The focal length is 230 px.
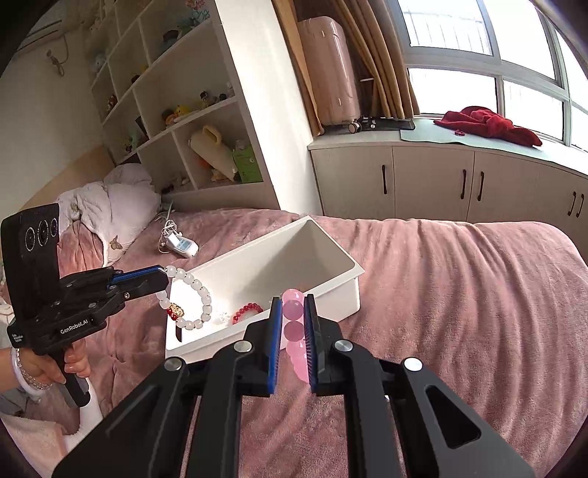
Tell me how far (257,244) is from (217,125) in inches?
22.98

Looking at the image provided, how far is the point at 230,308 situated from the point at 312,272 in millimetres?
176

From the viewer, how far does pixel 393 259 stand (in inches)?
15.32

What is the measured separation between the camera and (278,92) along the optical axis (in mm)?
680

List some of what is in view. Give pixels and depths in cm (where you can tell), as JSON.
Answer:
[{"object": "bed", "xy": [459, 294], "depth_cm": 28.0}, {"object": "red bracelet", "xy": [247, 312]}]

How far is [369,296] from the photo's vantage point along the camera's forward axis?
0.345m

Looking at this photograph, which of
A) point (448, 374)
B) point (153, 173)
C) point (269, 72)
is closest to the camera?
point (448, 374)

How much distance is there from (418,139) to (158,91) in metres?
1.163

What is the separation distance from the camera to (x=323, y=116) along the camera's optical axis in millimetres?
963

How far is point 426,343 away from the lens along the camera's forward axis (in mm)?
251

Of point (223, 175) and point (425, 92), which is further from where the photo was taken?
point (425, 92)

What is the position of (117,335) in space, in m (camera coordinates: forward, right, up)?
(0.422, -0.463, -0.240)

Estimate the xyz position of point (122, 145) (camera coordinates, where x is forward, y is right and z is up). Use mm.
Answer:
(1017, -1078, 627)

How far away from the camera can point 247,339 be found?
0.290 ft

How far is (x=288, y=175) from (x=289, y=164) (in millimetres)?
44

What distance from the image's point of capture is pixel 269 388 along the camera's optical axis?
65 millimetres

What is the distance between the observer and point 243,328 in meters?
0.254

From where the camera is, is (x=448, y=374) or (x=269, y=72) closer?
(x=448, y=374)
